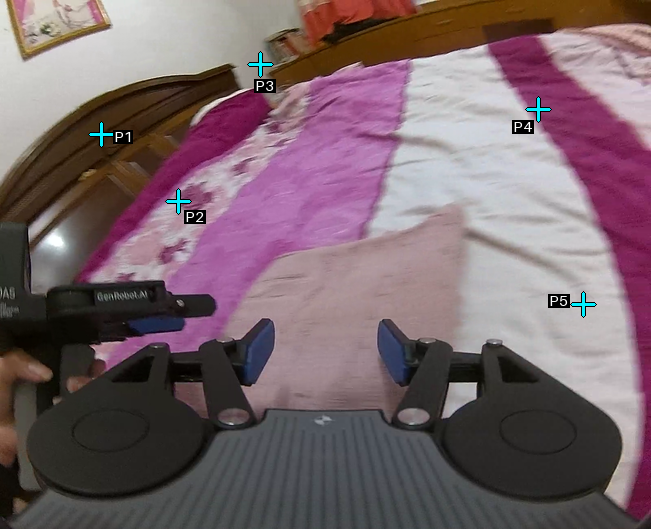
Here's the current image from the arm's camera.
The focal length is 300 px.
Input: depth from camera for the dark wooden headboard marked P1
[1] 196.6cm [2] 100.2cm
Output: 2
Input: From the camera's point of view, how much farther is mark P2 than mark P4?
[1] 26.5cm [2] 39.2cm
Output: 2
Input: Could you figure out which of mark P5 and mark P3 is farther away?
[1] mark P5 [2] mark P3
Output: 2
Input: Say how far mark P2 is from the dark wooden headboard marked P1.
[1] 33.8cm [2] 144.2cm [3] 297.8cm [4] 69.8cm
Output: 4
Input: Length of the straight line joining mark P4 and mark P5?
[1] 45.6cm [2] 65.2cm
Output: 1
